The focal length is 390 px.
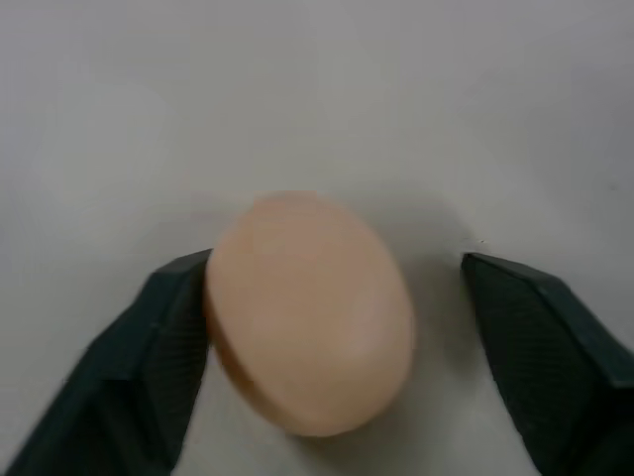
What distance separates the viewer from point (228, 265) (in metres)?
0.080

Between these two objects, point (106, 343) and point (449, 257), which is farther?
point (449, 257)

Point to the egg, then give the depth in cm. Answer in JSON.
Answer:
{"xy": [310, 312], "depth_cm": 7.3}

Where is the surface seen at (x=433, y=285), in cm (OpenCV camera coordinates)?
(3.1, 1.2, 10.5)

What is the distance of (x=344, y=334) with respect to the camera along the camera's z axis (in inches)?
2.82

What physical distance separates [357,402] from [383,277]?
0.97 inches

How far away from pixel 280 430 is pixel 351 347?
0.030m

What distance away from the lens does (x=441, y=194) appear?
119 millimetres

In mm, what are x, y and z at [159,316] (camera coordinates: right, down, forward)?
(-26, 13, 65)

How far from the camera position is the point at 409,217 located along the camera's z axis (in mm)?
116

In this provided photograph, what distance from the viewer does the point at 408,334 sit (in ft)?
0.260

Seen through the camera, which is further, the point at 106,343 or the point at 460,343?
the point at 460,343

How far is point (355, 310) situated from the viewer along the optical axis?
74 mm

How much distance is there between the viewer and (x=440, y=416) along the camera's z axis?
8.6cm

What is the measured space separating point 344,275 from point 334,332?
0.012 meters

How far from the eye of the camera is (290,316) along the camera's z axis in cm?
7.3

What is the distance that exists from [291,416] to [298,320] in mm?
17

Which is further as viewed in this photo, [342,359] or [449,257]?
[449,257]
